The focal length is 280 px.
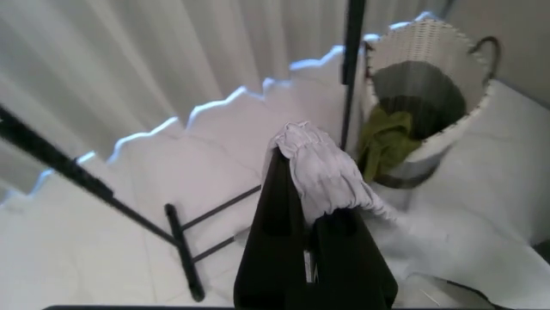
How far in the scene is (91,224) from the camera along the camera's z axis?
1176mm

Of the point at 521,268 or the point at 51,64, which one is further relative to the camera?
the point at 51,64

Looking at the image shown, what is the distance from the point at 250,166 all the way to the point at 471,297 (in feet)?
2.94

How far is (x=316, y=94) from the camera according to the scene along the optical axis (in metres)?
1.43

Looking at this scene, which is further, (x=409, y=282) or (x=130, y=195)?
(x=130, y=195)

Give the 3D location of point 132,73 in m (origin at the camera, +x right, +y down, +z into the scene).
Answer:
(-0.600, -0.355, 1.179)

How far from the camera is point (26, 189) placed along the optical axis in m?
1.29

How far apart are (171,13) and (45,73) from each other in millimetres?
522

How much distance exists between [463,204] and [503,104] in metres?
0.57

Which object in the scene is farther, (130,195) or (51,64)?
(130,195)

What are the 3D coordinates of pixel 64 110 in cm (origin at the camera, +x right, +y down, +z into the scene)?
(-86.3, -19.1, 113.9)

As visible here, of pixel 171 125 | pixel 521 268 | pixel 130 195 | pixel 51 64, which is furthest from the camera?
pixel 171 125

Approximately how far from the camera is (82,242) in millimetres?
1134

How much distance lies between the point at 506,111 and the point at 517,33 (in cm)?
33.1

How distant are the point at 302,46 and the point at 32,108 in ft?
3.98

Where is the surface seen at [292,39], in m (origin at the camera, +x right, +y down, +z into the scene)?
(0.095, -0.585, 1.382)

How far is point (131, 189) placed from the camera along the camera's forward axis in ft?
4.09

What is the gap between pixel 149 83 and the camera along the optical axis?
122.0 cm

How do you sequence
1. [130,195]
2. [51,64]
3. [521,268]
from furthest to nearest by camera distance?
1. [130,195]
2. [51,64]
3. [521,268]

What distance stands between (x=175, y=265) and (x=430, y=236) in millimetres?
920

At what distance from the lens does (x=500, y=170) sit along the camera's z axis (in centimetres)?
106.5

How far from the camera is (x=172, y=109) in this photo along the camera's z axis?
1.32 metres

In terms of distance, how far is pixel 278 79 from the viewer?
1.50 m
